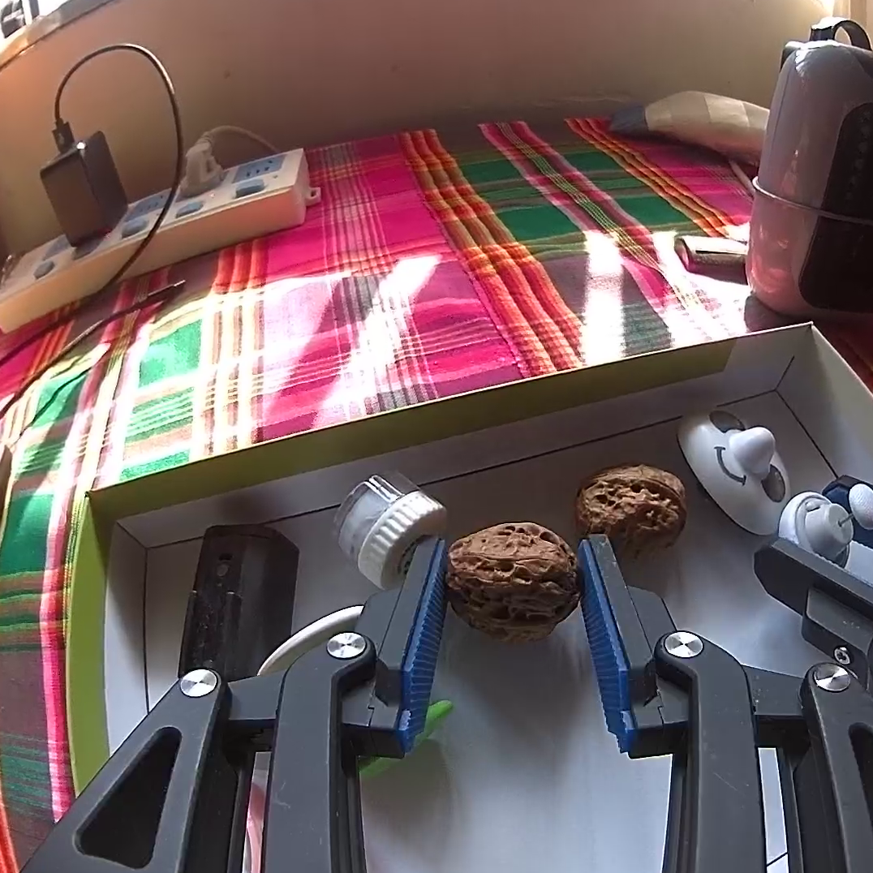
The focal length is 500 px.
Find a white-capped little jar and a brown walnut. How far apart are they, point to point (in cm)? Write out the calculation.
White-capped little jar: pixel (388, 521), depth: about 11.2 cm
Brown walnut: pixel (513, 579), depth: about 10.3 cm
Gap across the image: about 3.1 cm
Depth gap = 11.2 - 10.3 = 0.9 cm
Distance = sqrt(gap across the image^2 + depth gap^2) = sqrt(3.1^2 + 0.9^2) = 3.2 cm
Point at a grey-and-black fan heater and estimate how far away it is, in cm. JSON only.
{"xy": [862, 180], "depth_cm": 14.3}
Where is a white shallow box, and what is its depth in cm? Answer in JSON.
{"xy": [367, 440], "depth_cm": 12.6}
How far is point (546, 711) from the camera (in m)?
0.109
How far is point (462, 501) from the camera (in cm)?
14.5
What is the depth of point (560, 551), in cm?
10.8
